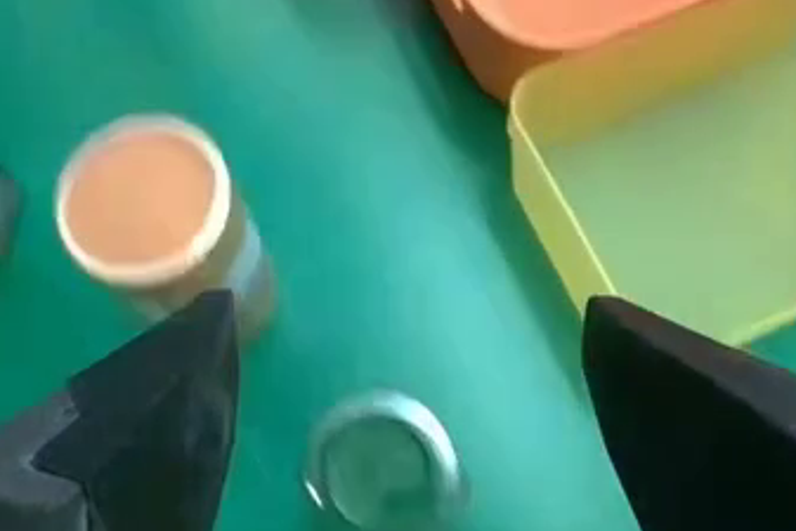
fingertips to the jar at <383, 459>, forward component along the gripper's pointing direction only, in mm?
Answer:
82 mm
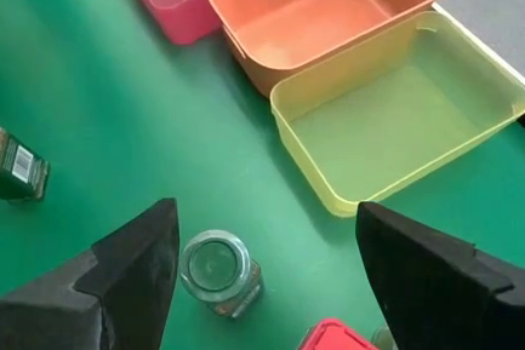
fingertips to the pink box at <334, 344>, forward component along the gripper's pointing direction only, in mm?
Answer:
86 mm
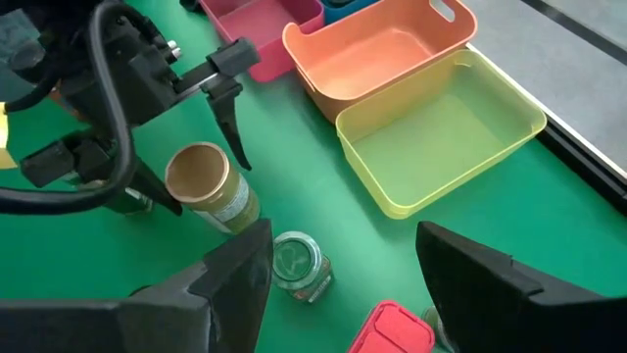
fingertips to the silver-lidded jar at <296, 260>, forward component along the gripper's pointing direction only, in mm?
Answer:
107 mm
